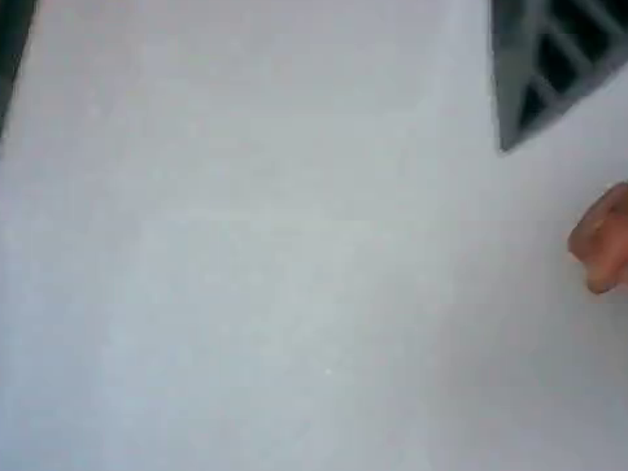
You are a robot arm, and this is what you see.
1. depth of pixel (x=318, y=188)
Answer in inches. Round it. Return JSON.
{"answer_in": 8}
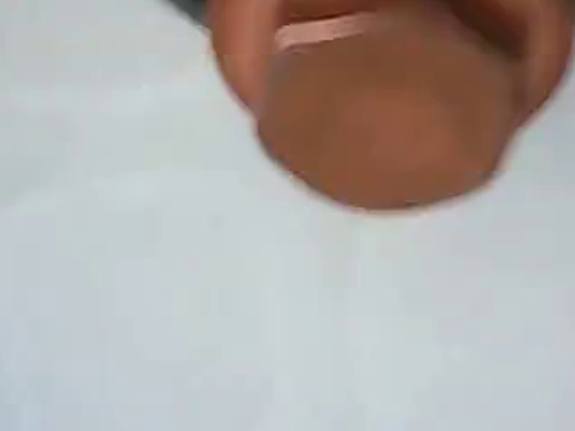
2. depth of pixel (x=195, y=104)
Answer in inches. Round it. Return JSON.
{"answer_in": 10}
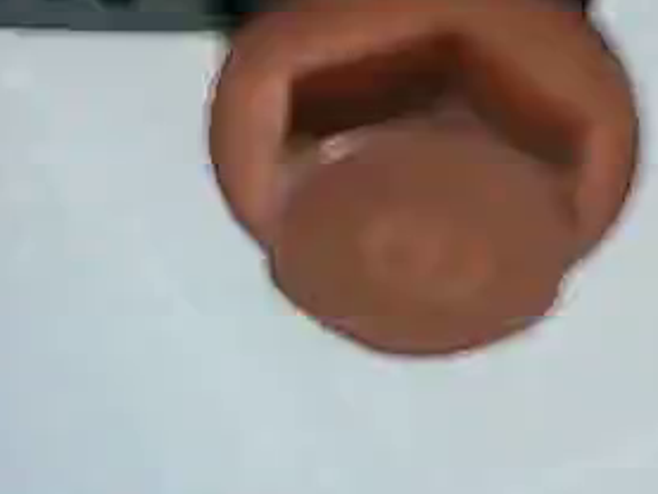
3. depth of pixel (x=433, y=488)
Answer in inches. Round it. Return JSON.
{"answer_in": 8}
